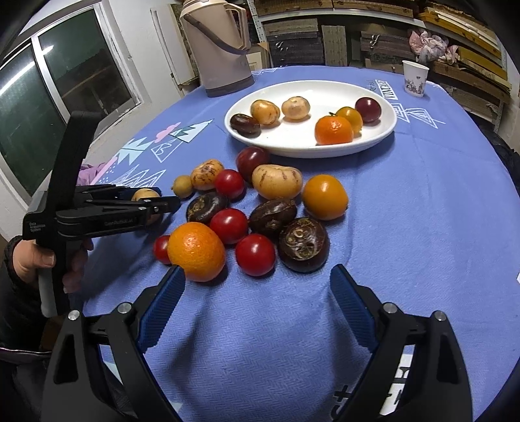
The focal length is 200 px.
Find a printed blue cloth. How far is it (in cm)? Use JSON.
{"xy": [253, 374], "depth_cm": 10.1}
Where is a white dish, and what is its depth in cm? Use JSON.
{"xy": [289, 140], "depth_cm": 25.0}
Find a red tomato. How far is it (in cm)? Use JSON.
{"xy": [255, 255], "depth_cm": 13.8}
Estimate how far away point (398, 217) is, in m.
0.148
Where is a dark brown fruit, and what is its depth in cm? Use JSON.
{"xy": [304, 245], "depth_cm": 13.6}
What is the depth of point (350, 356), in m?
0.094
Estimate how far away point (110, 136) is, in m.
1.011
